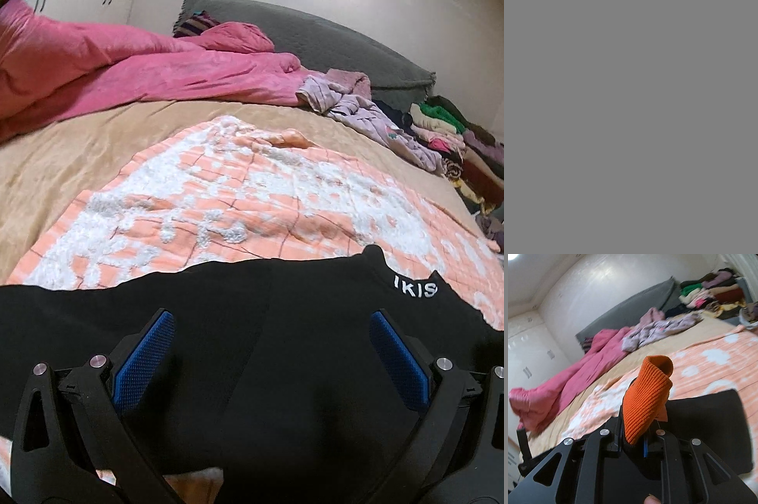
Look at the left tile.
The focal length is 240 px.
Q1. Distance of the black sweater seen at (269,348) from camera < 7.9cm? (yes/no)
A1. no

